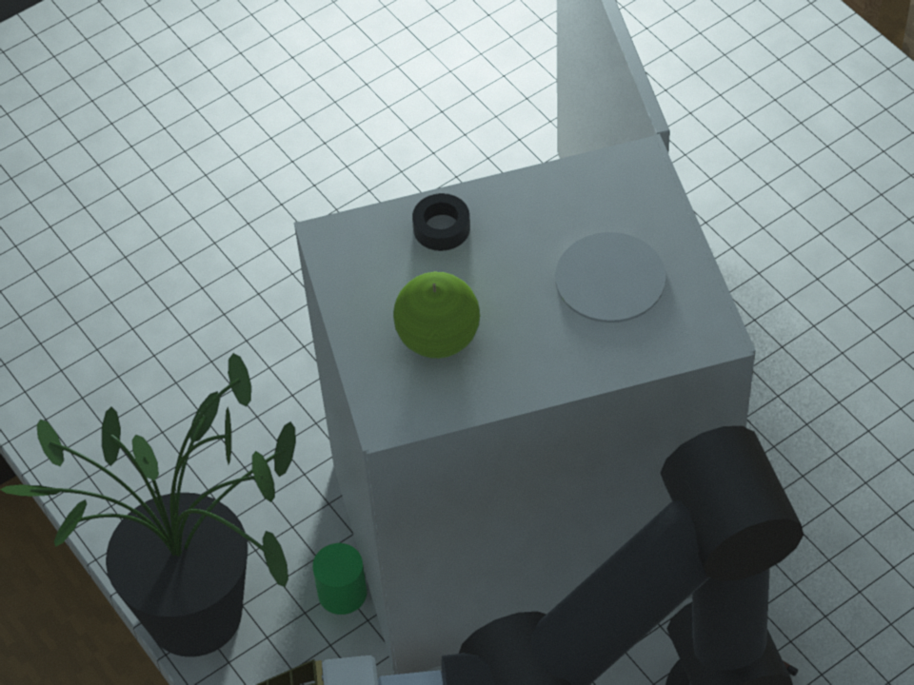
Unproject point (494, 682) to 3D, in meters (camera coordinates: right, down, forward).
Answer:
(0.032, 0.291, 1.854)

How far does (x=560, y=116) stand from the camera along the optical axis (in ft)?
8.413

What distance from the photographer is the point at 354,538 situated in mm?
2339

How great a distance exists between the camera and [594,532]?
6.926ft

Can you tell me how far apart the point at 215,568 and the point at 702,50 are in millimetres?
982

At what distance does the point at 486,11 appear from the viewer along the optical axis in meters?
2.783

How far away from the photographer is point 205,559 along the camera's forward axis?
2182 millimetres

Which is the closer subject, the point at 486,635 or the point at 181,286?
the point at 486,635

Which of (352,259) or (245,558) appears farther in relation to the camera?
(245,558)

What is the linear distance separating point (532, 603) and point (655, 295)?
394mm

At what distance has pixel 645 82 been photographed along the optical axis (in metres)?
2.126

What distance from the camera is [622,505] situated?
2.084 meters

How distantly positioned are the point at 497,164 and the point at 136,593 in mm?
761

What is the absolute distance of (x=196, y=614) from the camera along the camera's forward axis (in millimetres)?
2152

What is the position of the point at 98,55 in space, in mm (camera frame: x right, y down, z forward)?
(-458, -367, 2766)

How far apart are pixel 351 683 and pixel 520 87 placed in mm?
1059

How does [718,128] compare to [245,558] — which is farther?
[718,128]
